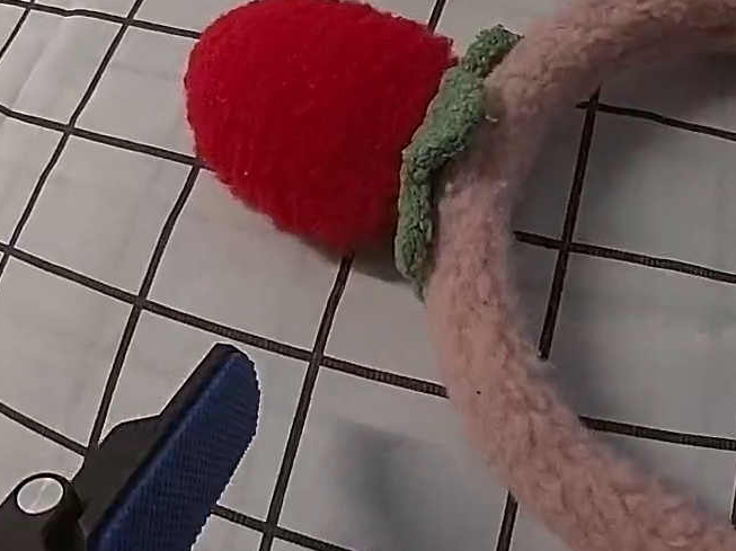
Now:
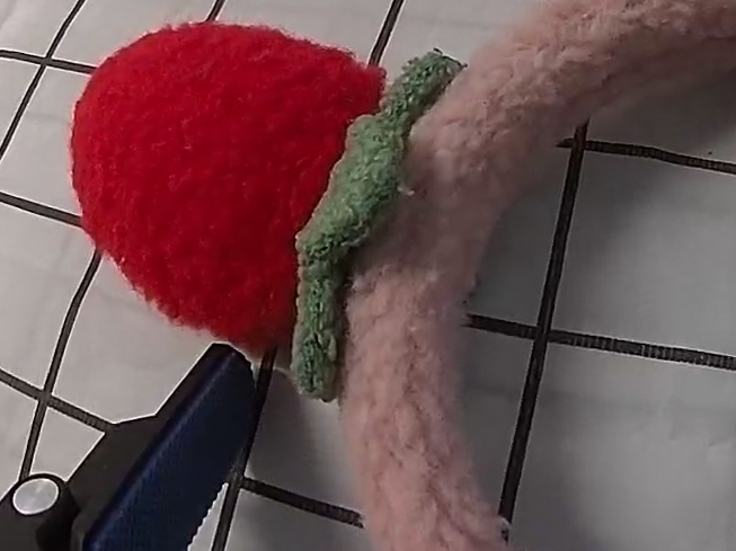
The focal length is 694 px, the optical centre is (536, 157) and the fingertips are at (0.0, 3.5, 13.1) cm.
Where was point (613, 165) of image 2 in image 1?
[619, 123]
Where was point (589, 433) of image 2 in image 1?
[602, 321]
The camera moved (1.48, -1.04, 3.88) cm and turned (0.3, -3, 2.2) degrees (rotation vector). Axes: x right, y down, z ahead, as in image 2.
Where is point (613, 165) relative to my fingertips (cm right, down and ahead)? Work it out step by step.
Match in image 1: (619, 123)
Lens distortion: small
Corrected for the turn = (619, 123) rotated by (-0.3, 3, -2.2) degrees = (655, 123)
Disparity in x = 655 − 613 = 42 px
Pixels from centre = 655 − 536 = 119 px
Depth = (focal length × move right − pixels from centre × move ahead) ÷ disparity = (694 × 1.48 − 119 × 3.88) ÷ 42 = (1027.12 − 461.72) ÷ 42 = 565.4 ÷ 42 = 13.5 cm
Right of the camera = (x − centre x) × depth ÷ focal length = (613 − 536) × 13.5 ÷ 694 = 1.5 cm
Down from the camera = (y − centre y) × depth ÷ focal length = (165 − 157) × 13.5 ÷ 694 = 0.2 cm
Offset = (right, down, depth) − fingertips = (1.5, 0.2, 13.5) − (0.0, 3.5, 13.1) = (1.5, -3.3, 0.4) cm
Is that point where the fingertips would close? no
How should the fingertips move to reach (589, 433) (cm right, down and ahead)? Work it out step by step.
Match in image 1: (602, 321)
Lens distortion: too large to triangulate
Estimated depth ≈ 11.0 cm
Right of the camera ≈ 0.9 cm
Down from the camera ≈ 4.7 cm
Offset = (right, down, depth) − fingertips = (0.9, 4.7, 11.0) − (0.0, 3.5, 13.1) = (0.9, 1.2, -2.1) cm
Is that point where the fingertips would close? yes
